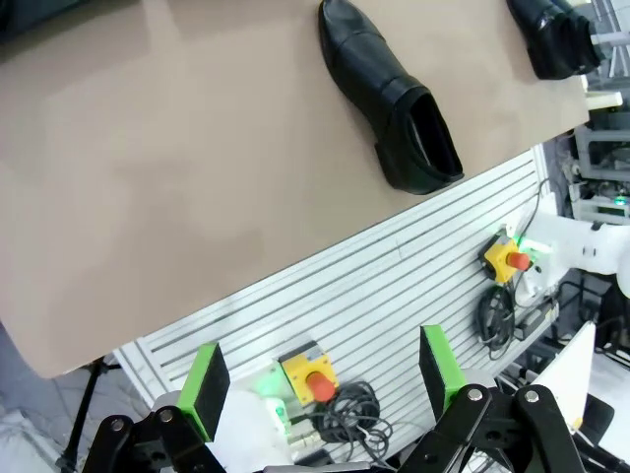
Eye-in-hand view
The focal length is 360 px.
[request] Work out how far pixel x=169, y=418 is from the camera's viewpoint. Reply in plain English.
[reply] The camera is 0.097 m from pixel x=169, y=418.
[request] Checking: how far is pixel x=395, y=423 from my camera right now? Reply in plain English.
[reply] It's 0.721 m away.
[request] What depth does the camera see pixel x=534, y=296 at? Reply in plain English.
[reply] Estimated at 0.813 m.
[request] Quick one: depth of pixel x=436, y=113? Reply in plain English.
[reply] 0.398 m from the camera.
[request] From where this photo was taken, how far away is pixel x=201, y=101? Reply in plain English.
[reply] Pixel x=201, y=101 sits about 0.373 m away.
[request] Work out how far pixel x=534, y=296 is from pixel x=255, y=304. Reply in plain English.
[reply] I'd say 0.712 m.
